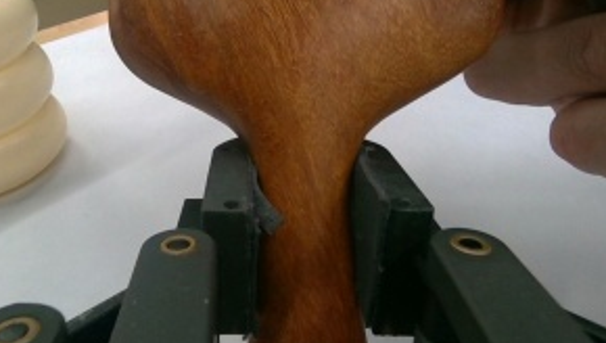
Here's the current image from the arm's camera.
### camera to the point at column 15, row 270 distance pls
approx. 19.1 cm

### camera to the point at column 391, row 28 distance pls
approx. 8.9 cm

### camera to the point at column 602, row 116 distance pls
approx. 12.6 cm

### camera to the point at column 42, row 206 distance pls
approx. 22.7 cm

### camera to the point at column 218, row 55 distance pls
approx. 8.4 cm

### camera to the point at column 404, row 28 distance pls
approx. 8.9 cm

